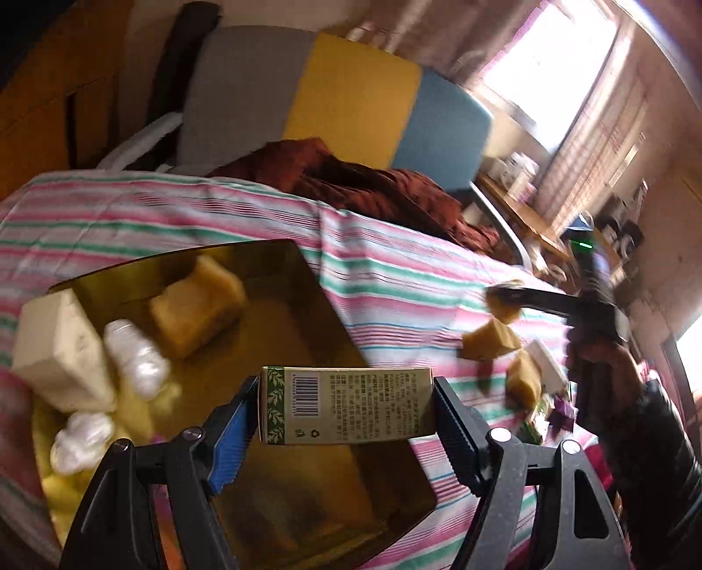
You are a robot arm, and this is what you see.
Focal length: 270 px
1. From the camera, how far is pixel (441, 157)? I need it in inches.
33.8 inches
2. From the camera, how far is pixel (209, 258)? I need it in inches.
8.5 inches
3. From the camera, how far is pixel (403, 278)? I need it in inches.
14.9 inches
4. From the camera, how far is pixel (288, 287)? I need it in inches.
11.4 inches
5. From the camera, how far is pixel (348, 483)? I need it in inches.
7.5 inches
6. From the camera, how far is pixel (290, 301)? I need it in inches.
11.1 inches
